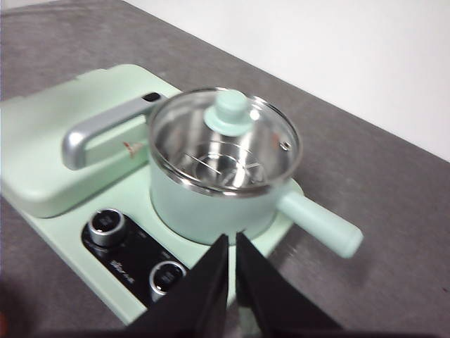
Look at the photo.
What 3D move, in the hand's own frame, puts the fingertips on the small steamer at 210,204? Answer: 1.9 cm left / 6.1 cm down / 14.9 cm forward
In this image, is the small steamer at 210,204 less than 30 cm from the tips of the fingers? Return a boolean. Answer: True
